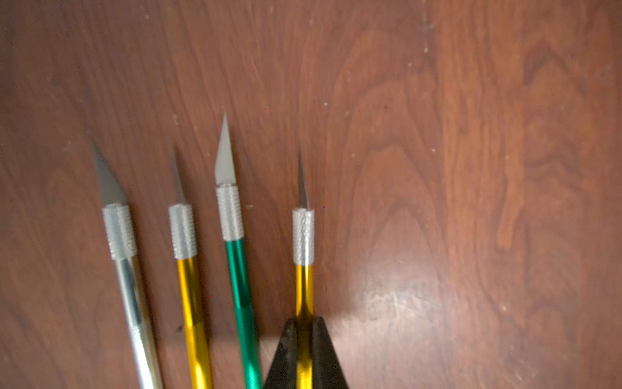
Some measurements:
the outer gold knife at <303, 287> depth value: 9.0 cm
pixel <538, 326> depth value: 10.3 cm
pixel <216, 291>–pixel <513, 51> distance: 15.4 cm
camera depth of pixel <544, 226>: 9.6 cm
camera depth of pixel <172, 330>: 10.3 cm
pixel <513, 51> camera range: 8.5 cm
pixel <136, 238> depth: 9.5 cm
